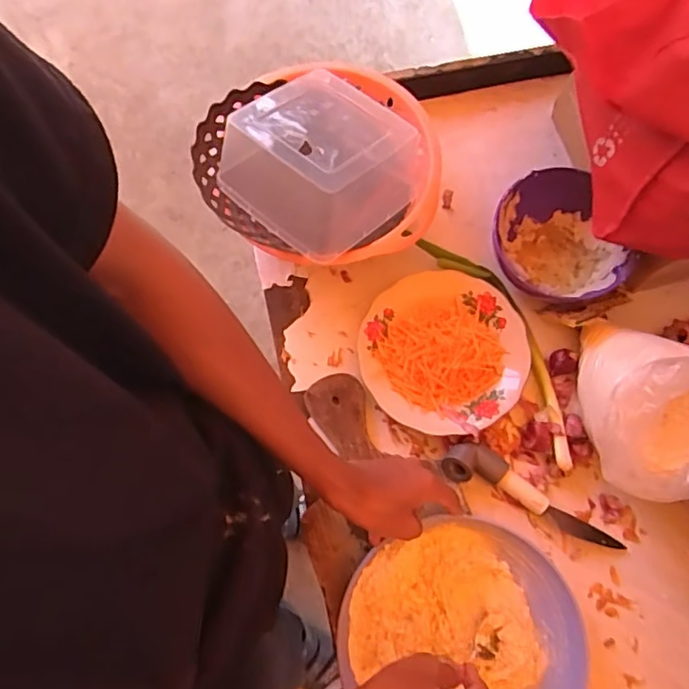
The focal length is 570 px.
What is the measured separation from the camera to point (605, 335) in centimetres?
60.5

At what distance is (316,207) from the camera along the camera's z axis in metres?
0.63

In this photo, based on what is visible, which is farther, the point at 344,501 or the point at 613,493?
the point at 613,493

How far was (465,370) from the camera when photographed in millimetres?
615

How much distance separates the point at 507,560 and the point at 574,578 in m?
0.08

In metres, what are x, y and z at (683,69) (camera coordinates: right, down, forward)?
(0.253, -0.206, 0.429)

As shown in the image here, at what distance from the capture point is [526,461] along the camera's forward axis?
616 mm

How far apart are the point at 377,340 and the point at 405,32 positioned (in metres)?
1.36

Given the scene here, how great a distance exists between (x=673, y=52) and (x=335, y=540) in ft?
1.67

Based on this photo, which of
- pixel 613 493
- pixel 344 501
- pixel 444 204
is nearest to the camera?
pixel 344 501

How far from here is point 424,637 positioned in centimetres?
53.9

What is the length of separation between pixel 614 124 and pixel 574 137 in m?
0.19

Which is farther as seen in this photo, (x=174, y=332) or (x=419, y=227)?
(x=419, y=227)

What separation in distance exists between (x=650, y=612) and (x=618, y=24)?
1.770 ft

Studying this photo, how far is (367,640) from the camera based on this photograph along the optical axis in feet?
1.76

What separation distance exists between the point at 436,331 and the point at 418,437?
0.12 meters

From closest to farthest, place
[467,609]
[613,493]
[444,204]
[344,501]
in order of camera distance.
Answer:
1. [344,501]
2. [467,609]
3. [613,493]
4. [444,204]

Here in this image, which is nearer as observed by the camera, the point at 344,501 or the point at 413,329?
the point at 344,501

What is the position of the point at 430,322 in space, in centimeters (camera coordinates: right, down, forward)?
(9.6, -2.4, 64.2)

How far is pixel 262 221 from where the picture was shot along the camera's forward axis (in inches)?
23.26

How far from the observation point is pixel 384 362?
627 millimetres

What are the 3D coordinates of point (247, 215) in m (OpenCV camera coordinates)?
(-0.100, -0.134, 0.596)

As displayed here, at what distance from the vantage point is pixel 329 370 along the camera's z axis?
645mm
